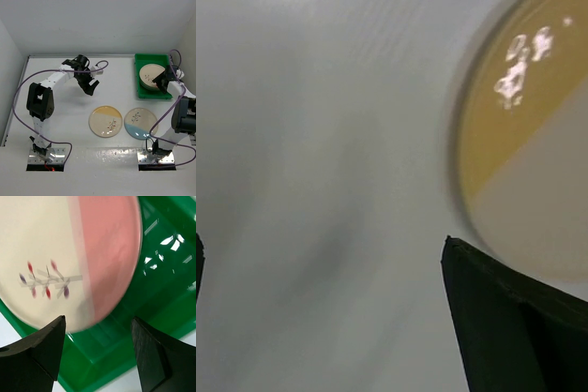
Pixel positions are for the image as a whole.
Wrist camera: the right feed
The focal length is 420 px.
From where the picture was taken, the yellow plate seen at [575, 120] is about 0.268 m away.
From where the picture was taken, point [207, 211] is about 0.223 m away.
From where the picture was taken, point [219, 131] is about 0.210 m away.
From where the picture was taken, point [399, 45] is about 0.222 m away.
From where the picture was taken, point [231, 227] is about 0.230 m away.
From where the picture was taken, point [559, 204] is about 0.287 m away.
